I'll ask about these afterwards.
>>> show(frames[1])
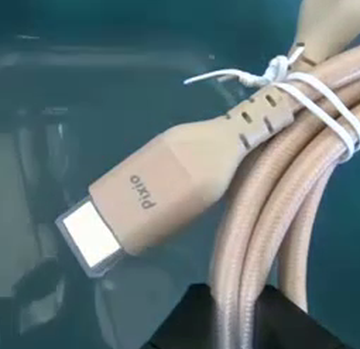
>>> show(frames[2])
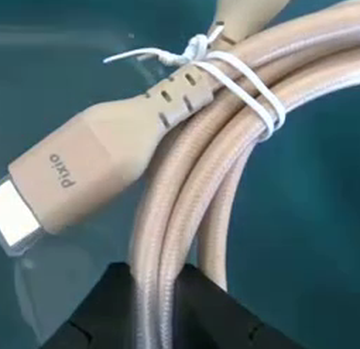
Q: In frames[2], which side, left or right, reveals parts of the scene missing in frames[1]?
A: Right
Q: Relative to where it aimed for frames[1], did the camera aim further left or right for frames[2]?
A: Right
